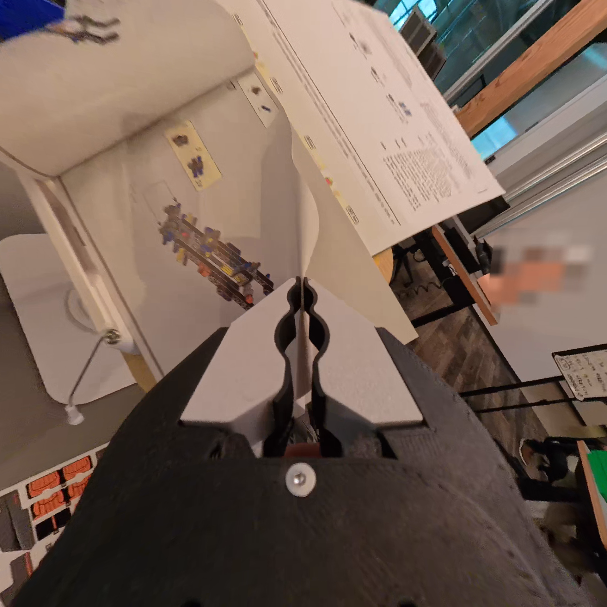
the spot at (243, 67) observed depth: 21 centimeters
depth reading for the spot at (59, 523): 24 centimeters
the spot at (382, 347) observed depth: 9 centimeters
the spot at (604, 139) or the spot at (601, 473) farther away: The spot at (604, 139)
